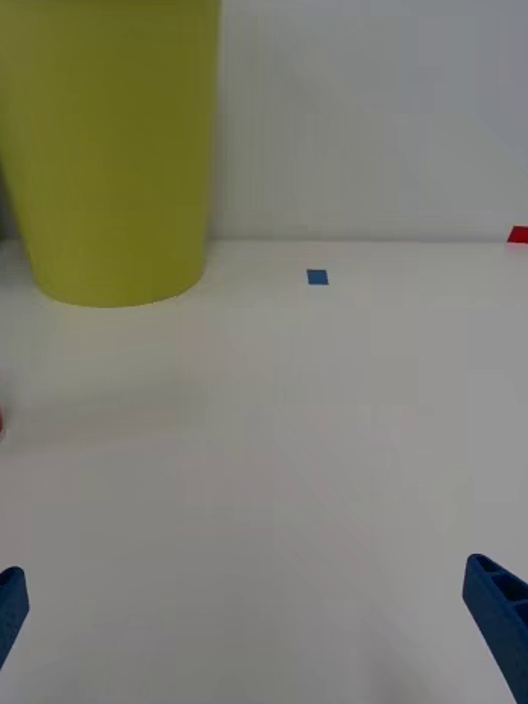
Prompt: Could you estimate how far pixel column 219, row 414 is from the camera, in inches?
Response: Its depth is about 14.7 inches.

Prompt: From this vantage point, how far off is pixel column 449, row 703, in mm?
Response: Its depth is about 212 millimeters.

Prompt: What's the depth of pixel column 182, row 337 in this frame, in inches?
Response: Depth: 18.3 inches.

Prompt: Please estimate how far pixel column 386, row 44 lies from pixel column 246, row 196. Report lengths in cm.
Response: I'd say 19.2 centimeters.

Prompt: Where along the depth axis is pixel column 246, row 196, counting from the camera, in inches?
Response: 25.7 inches, roughly.

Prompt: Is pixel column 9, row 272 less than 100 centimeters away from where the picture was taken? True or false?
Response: true

